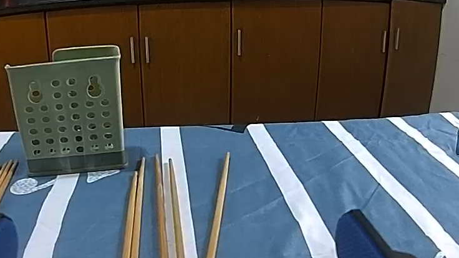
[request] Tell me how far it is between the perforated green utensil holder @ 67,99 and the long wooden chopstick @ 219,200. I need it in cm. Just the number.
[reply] 20.5
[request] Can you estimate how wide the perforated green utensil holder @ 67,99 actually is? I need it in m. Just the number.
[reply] 0.128
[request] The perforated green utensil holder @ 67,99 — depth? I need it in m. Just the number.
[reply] 0.430
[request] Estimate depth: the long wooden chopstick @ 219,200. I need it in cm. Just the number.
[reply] 40.0
